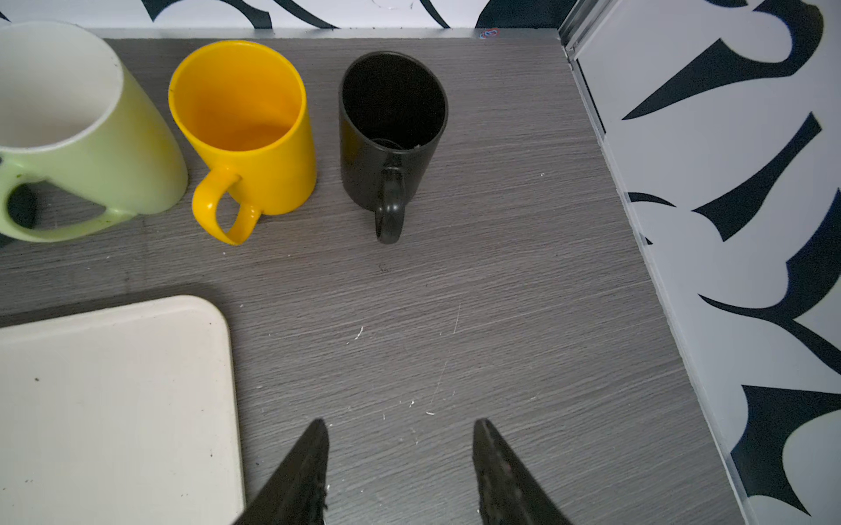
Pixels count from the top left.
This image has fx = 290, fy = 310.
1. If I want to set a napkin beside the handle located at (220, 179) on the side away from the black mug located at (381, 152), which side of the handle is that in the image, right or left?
Left.
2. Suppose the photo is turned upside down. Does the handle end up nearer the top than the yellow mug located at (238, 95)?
Yes.
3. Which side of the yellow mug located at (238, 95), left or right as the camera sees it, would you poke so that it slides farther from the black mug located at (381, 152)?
Right.
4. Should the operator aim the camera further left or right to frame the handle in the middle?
Left.
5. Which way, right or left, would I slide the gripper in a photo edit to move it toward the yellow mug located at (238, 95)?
Left.
